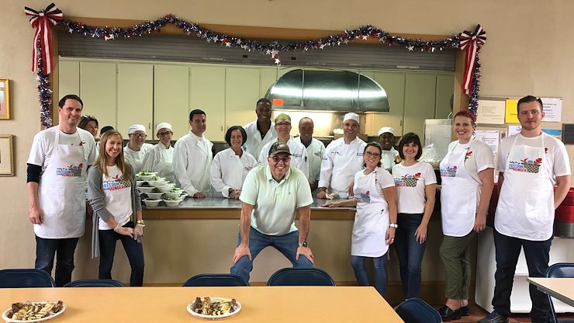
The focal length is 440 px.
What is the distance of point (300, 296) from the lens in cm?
212

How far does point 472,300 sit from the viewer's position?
4070 millimetres

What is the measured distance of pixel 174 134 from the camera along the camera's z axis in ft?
22.6

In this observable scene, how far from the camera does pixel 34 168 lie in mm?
3264

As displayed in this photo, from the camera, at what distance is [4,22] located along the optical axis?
3.65 metres

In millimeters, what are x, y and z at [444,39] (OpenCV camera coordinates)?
(1460, -1130, 4082)

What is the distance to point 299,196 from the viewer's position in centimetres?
327

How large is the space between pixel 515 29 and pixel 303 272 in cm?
319

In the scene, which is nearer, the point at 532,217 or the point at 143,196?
the point at 532,217

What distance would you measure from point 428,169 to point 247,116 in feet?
13.1

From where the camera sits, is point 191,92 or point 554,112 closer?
point 554,112

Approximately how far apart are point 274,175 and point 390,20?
75.5 inches

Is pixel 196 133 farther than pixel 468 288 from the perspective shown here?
Yes

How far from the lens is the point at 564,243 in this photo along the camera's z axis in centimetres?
375

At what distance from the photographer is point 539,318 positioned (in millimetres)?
3258

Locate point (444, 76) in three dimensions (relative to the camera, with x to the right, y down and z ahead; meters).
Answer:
(2.58, -1.39, 7.22)

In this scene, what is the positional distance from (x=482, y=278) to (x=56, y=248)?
3.58m

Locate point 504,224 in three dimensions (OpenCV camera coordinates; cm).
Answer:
(165, 47, 334)

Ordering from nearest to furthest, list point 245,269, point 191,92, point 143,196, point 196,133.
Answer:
1. point 245,269
2. point 143,196
3. point 196,133
4. point 191,92

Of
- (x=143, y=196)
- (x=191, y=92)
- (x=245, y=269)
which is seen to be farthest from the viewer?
(x=191, y=92)

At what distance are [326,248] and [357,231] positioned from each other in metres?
0.48

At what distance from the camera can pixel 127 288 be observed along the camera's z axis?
2.19 meters

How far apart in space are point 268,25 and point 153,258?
229 centimetres
